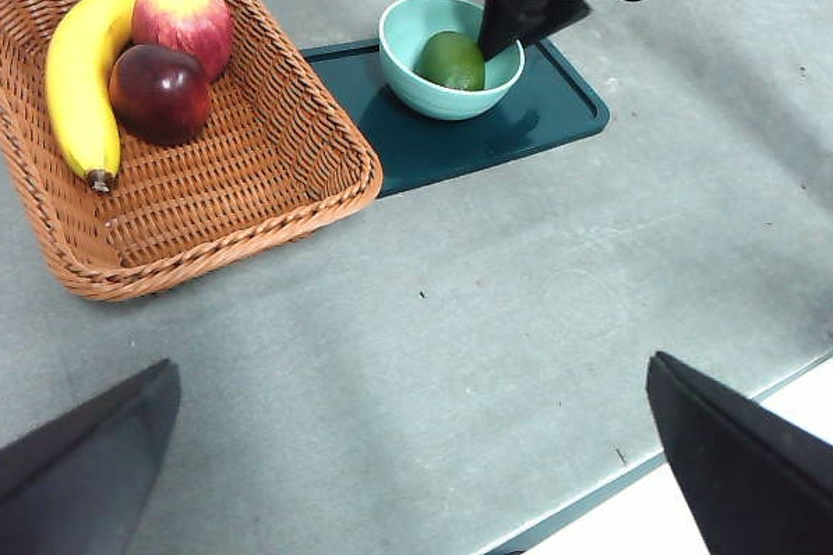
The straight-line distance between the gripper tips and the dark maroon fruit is 0.345 metres.
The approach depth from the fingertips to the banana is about 0.307 metres.
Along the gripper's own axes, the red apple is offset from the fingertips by 0.160 metres left, 0.053 metres up and 0.348 metres forward.
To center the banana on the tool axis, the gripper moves 0.219 metres left and 0.012 metres up.
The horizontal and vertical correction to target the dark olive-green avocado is 0.027 metres right and 0.015 metres up.
